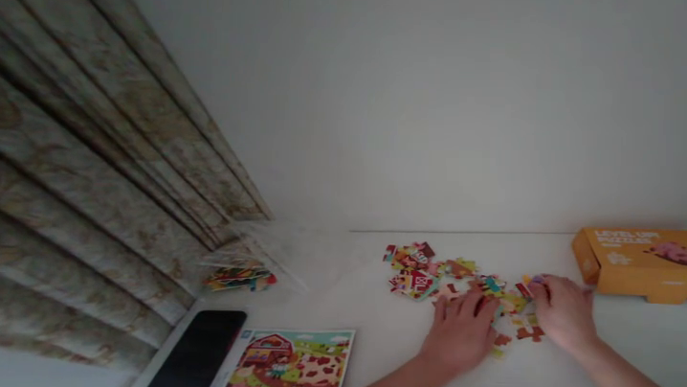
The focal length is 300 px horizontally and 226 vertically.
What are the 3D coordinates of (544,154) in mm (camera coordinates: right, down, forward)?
(408, -114, 574)

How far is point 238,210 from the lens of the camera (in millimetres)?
641

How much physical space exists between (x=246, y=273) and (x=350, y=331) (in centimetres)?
23.8

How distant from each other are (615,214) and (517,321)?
0.40 metres

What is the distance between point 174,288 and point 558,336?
0.56 metres

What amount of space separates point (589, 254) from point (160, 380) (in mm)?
691

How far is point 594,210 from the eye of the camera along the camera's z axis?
514 mm

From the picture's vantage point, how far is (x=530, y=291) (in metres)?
0.37

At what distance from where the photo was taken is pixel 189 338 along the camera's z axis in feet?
1.58

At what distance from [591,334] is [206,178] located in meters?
0.64

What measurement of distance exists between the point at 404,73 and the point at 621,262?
62.4 centimetres

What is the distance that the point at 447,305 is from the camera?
16.14 inches

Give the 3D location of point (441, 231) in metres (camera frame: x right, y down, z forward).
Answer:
(0.193, 0.094, 0.568)

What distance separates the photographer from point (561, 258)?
475 millimetres

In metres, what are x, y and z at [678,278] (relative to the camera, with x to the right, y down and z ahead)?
(0.495, 0.154, 0.314)

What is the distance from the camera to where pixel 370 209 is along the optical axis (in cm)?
61.8

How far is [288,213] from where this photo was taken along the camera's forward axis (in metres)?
0.65

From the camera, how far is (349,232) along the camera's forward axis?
0.60 meters
